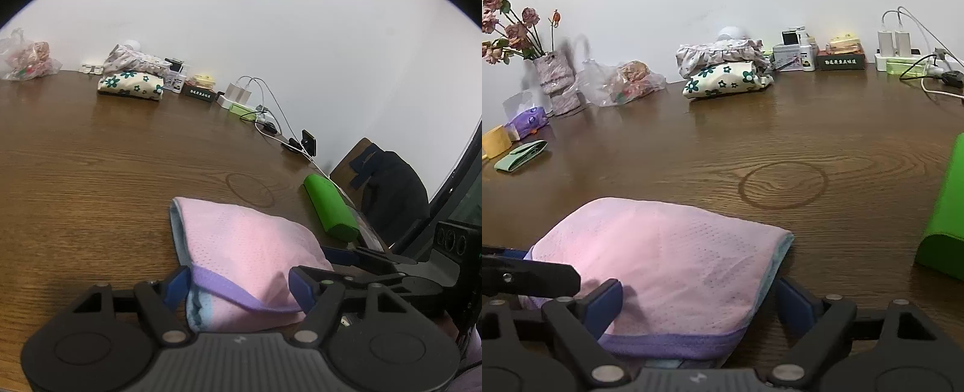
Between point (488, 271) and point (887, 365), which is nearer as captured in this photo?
point (887, 365)

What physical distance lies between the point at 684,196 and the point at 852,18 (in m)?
0.655

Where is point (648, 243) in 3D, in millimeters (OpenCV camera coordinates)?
(-44, 28, 178)

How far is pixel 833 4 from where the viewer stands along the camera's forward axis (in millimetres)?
616

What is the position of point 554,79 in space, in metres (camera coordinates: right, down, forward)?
(-0.602, -0.434, 0.944)

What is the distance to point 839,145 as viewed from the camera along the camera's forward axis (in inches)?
11.91

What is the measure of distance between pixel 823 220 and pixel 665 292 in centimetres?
12.2

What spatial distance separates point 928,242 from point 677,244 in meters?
0.145

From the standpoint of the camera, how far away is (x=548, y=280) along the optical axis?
0.430 ft

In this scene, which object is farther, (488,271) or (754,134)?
(754,134)

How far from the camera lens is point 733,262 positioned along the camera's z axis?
0.163 meters

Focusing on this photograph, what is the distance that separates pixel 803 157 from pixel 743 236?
0.151 meters

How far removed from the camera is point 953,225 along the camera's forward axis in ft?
0.442

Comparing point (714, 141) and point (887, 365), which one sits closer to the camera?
point (887, 365)

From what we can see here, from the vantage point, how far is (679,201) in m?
0.275

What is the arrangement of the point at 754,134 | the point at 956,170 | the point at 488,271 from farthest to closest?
the point at 754,134
the point at 956,170
the point at 488,271

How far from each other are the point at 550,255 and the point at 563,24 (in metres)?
1.102

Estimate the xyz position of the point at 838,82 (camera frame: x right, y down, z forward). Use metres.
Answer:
(0.218, -0.213, 0.522)

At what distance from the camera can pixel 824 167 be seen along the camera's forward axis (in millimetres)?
274

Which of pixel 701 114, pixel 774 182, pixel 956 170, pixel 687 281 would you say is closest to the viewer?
pixel 687 281

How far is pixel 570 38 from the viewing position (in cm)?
94.3

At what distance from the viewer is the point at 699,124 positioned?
45.2 cm
